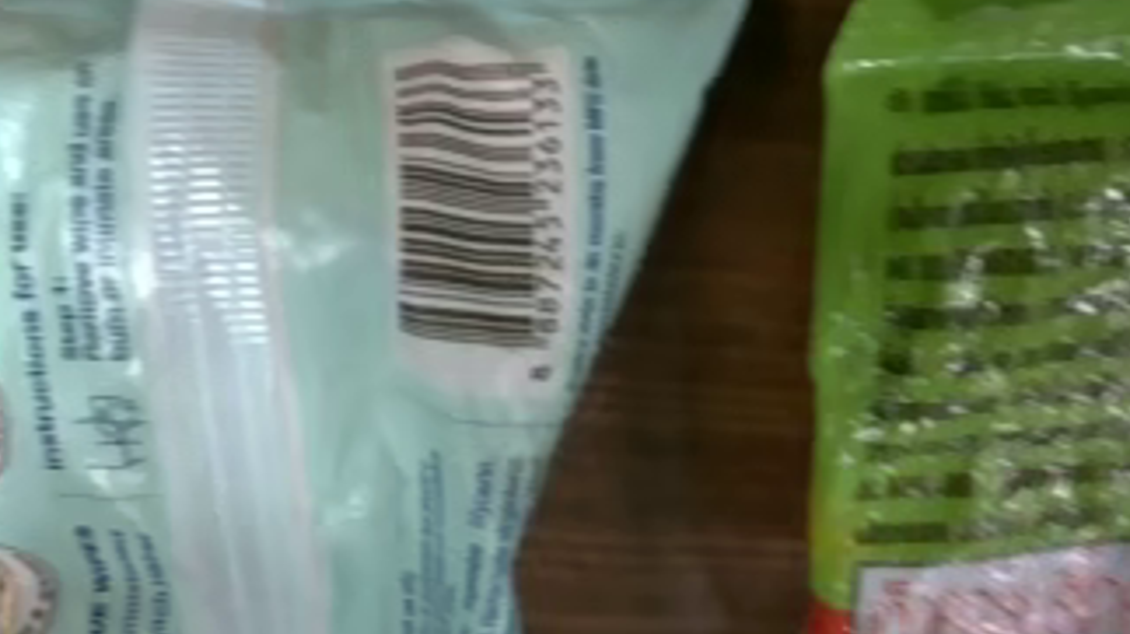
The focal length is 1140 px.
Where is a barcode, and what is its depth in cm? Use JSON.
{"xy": [477, 99], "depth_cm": 8.6}
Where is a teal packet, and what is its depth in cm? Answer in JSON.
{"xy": [246, 169], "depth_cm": 8.5}
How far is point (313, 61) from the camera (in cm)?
8.7
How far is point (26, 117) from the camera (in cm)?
8.4
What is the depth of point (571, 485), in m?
0.137
